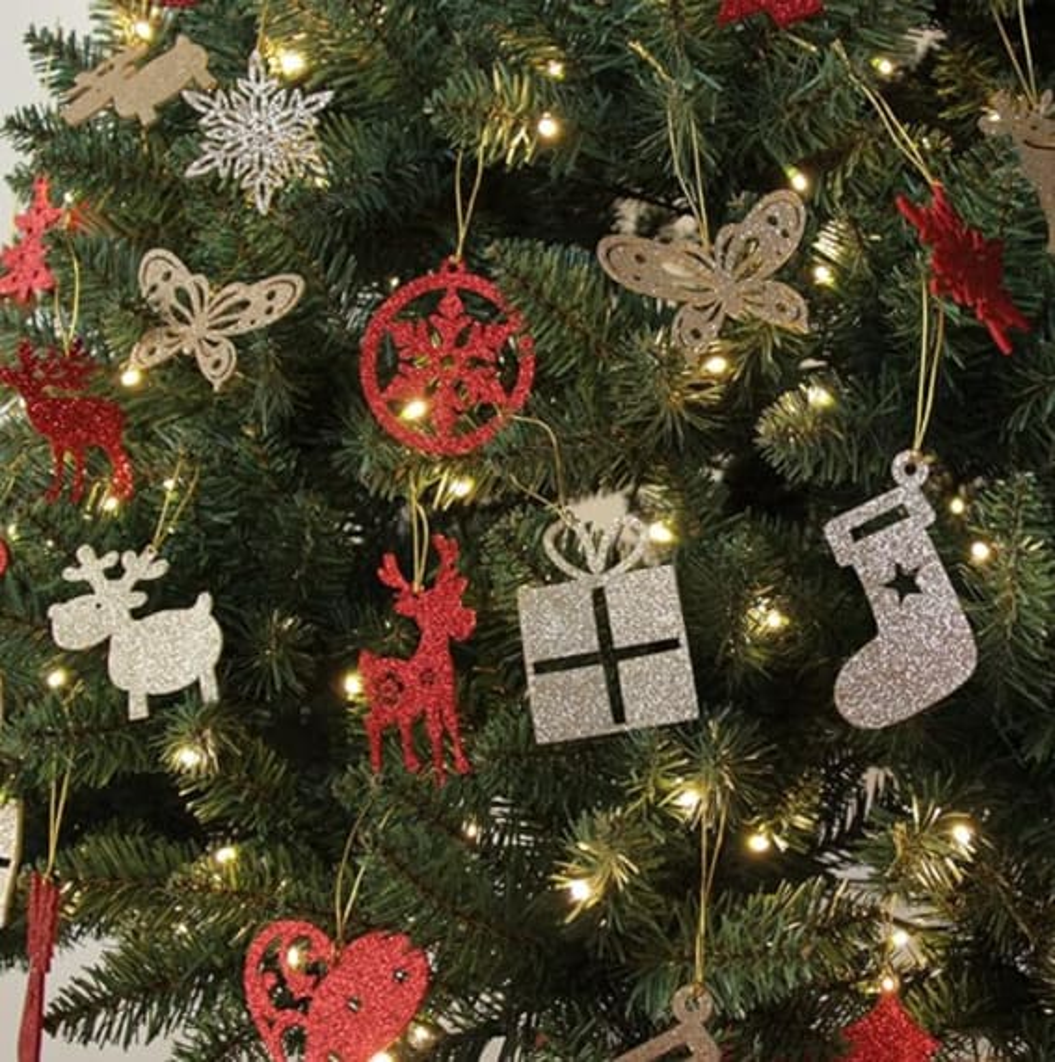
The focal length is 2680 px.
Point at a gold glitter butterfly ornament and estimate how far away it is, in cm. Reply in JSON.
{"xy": [719, 272], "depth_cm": 119.8}
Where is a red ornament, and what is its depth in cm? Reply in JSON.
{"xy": [423, 668], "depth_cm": 123.1}
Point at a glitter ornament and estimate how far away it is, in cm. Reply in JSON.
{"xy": [901, 607], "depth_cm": 116.0}
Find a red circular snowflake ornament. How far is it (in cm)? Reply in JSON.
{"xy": [447, 361], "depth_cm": 127.0}
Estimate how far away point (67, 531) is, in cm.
133.0
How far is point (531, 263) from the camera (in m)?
1.215
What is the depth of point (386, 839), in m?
1.162
